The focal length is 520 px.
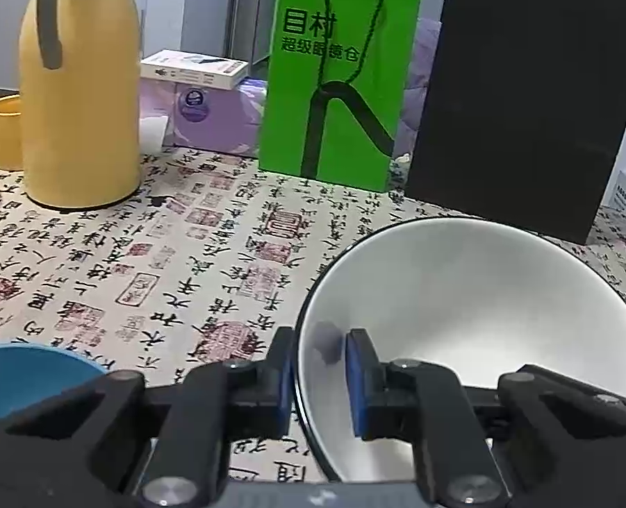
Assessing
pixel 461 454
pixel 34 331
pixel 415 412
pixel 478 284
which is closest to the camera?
pixel 461 454

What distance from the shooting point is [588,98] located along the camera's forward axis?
1.812 ft

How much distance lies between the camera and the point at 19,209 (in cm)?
52.3

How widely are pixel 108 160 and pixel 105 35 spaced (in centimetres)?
13.8

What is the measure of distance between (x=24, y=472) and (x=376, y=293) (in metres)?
0.130

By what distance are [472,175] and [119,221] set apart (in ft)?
1.432

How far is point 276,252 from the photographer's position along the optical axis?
52.8cm

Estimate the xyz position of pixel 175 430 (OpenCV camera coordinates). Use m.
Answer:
(-0.022, 0.028, 0.077)

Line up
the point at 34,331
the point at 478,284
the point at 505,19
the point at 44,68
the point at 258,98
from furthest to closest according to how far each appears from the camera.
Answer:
the point at 258,98, the point at 505,19, the point at 44,68, the point at 34,331, the point at 478,284

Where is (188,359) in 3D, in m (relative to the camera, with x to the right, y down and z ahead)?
(-0.094, 0.080, 0.380)

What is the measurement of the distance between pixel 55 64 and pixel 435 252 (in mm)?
435

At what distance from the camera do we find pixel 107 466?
72 mm

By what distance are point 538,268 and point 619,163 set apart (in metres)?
1.790

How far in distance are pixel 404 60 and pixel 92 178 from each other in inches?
15.55

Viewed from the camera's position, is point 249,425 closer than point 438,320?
Yes

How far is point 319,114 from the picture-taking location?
0.655 m

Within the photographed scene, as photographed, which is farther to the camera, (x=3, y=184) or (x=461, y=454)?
(x=3, y=184)

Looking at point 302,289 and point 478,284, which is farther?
point 302,289

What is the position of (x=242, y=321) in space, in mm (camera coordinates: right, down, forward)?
(-59, 57, 428)

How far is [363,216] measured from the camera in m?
0.626

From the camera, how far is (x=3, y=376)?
25.7 centimetres

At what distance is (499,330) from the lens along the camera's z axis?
0.611 feet

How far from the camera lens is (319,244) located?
0.554 meters
